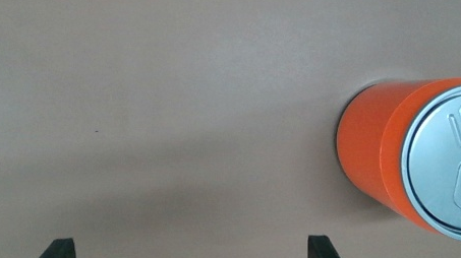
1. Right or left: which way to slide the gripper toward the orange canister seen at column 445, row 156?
right
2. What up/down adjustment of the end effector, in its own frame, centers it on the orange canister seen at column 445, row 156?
0.026 m down
